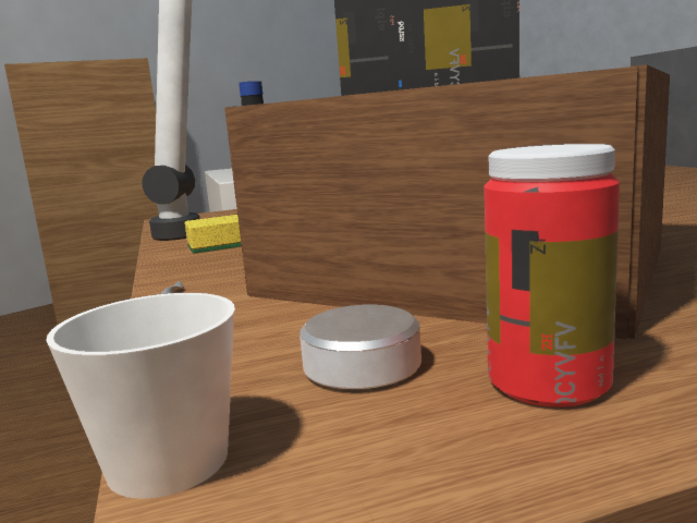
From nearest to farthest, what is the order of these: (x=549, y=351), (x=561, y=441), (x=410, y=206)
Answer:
(x=561, y=441) → (x=549, y=351) → (x=410, y=206)

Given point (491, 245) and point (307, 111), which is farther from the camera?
point (307, 111)

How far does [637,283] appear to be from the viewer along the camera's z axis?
0.430m

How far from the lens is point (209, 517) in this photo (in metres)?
0.273

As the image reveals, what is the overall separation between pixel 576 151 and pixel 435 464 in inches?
7.07

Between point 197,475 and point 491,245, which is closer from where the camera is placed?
point 197,475

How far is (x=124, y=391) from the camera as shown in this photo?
266mm

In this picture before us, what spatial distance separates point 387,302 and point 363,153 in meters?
0.136

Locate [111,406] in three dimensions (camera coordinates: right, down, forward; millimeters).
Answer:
(-109, 67, 270)

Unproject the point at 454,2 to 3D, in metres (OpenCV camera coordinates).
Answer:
(0.091, -0.223, 0.505)

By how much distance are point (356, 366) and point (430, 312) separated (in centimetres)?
15.5

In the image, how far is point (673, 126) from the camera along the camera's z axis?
1434mm

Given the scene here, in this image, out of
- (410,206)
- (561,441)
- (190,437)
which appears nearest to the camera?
(190,437)

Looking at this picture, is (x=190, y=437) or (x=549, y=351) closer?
(x=190, y=437)

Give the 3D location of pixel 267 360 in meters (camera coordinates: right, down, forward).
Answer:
(-0.062, 0.076, 0.450)

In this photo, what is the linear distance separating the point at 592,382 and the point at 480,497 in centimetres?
11.2

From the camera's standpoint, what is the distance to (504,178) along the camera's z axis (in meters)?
0.331

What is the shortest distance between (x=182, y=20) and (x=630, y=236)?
76.0cm

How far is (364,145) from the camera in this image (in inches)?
20.03

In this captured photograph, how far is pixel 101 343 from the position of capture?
0.327m

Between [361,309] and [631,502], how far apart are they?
0.225m

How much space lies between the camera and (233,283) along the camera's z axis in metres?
0.677

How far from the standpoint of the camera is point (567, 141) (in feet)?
1.391
